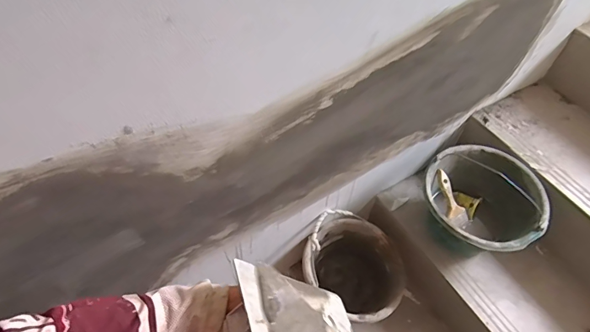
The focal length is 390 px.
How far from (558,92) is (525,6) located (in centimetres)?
41.9

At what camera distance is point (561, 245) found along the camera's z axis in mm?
932

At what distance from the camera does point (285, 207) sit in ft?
2.697

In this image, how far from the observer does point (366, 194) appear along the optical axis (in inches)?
40.44

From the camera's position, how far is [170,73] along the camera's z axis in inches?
16.82

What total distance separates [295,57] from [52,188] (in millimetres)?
337

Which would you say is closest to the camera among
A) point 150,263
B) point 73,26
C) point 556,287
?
point 73,26

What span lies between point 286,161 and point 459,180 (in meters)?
0.541

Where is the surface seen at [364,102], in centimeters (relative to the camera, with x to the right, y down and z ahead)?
(12.3, -11.2, 68.1)

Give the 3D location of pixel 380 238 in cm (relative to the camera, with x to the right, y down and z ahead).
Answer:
(22.3, 19.0, 101.0)

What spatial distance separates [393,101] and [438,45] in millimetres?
123

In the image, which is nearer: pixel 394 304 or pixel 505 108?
pixel 394 304

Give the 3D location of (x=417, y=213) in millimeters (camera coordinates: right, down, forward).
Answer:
(326, 126, 1032)

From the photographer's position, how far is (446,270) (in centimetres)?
96.0

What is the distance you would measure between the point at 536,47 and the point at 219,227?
2.799ft

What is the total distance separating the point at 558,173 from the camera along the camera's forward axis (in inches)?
35.82

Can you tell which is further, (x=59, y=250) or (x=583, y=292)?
(x=583, y=292)

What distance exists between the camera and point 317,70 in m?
0.551

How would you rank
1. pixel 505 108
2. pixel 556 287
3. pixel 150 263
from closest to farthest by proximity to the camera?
pixel 150 263, pixel 556 287, pixel 505 108

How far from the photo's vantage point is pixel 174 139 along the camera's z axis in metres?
0.501

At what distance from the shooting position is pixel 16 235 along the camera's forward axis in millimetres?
474

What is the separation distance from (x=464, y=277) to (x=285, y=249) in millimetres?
442
